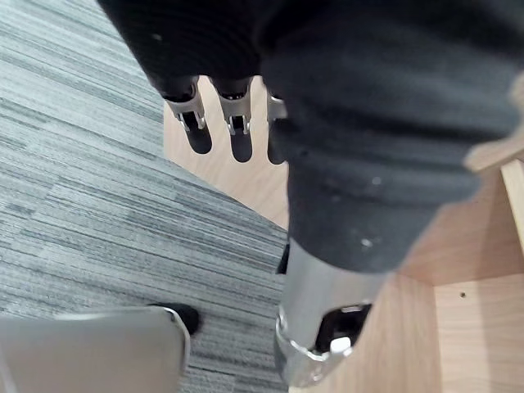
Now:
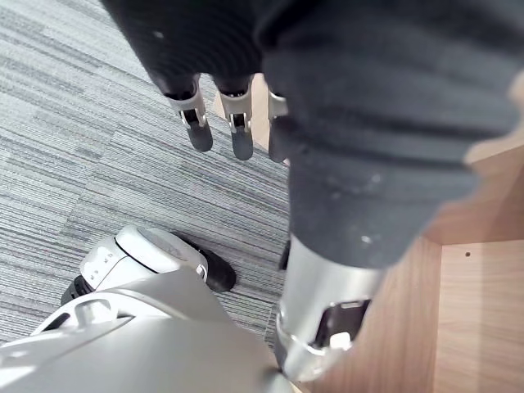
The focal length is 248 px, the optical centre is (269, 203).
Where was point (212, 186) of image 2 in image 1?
[163, 236]
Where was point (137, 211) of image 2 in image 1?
[68, 271]
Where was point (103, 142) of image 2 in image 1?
[39, 196]
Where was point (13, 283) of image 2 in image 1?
out of view
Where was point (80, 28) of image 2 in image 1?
[32, 87]
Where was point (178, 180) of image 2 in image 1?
[122, 232]
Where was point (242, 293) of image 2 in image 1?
[196, 365]
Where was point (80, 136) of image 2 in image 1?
[14, 191]
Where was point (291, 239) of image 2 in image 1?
on the gripper
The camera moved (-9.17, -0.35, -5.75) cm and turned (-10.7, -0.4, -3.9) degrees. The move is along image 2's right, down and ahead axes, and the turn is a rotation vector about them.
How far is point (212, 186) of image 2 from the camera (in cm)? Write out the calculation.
Same point in image 1: (163, 236)
Lens distortion: small
Corrected for the turn = (163, 236) rotated by (10.7, 0.4, 3.9) degrees = (165, 182)
Parallax in x = 165 - 212 = -47 px
Pixels from centre = 165 - 269 = -104 px
Depth = (focal length · move right - pixels from centre · move ahead) / parallax = (248 · (-9.17) - (-104) · (-5.75)) / (-47) = (-2274.16 - 598) / (-47) = -2872.16 / (-47) = 61.1 cm
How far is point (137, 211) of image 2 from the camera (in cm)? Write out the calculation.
Same point in image 1: (68, 271)
Lens distortion: small
Corrected for the turn = (68, 271) rotated by (10.7, 0.4, 3.9) degrees = (74, 210)
Parallax in x = 74 - 137 = -63 px
Pixels from centre = 74 - 269 = -195 px
Depth = (focal length · move right - pixels from centre · move ahead) / parallax = (248 · (-9.17) - (-195) · (-5.75)) / (-63) = (-2274.16 - 1121.25) / (-63) = -3395.41 / (-63) = 53.9 cm
